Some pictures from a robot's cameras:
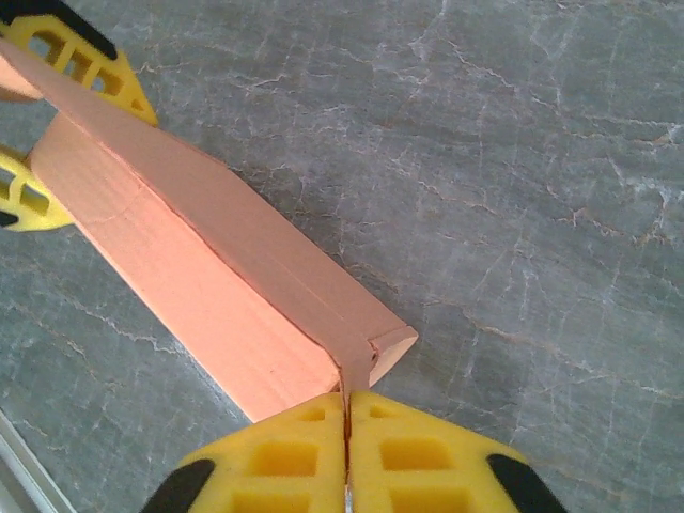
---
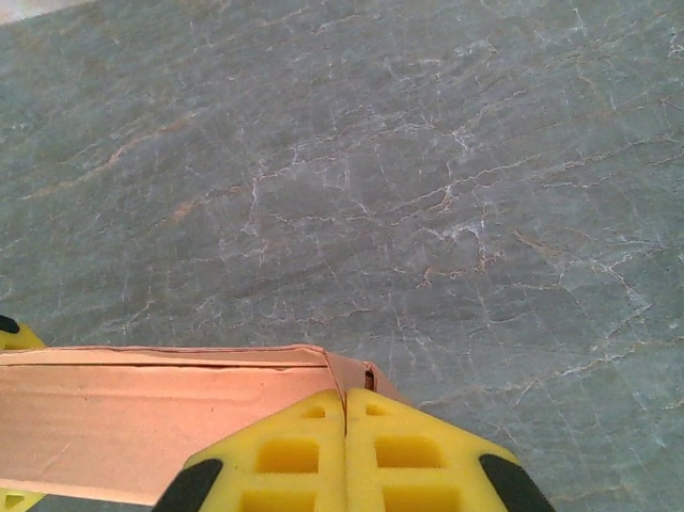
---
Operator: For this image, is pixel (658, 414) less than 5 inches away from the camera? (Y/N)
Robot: N.
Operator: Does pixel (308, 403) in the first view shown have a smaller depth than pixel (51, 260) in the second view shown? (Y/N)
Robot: Y.
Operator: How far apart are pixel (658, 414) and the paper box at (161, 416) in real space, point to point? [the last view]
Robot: 7.8 inches.
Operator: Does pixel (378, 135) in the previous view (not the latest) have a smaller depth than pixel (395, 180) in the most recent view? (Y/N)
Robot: Y.
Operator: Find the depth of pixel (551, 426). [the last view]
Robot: 7.3 inches.
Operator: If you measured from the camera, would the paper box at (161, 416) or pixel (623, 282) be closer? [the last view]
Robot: The paper box at (161, 416).
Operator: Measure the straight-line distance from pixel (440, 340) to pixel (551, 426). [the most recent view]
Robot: 2.5 inches.
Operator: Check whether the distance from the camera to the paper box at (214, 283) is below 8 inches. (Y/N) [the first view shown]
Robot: Y.
